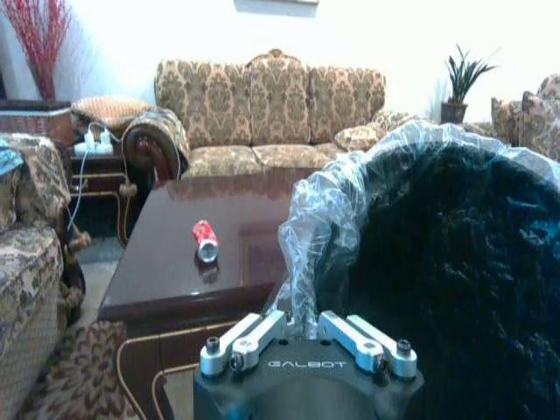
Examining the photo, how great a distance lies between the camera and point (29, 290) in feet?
3.13

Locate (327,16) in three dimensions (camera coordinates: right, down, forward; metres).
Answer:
(0.432, -1.408, 2.733)

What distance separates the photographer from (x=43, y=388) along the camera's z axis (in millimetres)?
1136

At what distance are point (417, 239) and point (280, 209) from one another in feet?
3.11

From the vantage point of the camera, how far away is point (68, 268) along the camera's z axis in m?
1.33

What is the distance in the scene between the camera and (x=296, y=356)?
0.427ft

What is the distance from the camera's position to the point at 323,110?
2.58 metres

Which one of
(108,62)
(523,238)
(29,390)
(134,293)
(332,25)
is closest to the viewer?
(523,238)

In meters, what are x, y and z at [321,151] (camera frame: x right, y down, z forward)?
(0.328, -0.379, 2.419)

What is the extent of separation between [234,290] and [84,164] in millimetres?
1553

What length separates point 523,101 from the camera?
1.81m

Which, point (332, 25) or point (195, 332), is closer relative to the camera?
point (195, 332)

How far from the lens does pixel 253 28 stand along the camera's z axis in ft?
8.51

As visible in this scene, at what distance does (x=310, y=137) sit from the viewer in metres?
2.60

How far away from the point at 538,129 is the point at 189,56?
264.0 centimetres

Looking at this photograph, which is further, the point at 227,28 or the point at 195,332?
the point at 227,28

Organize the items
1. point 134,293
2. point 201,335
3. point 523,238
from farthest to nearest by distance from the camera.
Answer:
point 201,335, point 134,293, point 523,238

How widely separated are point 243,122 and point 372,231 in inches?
90.90

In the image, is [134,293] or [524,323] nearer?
[524,323]

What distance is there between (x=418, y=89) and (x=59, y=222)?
10.916 feet

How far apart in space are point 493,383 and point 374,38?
3121 millimetres

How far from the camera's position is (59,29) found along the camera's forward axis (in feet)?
7.21

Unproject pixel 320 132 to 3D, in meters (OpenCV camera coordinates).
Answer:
(0.345, -0.539, 2.600)
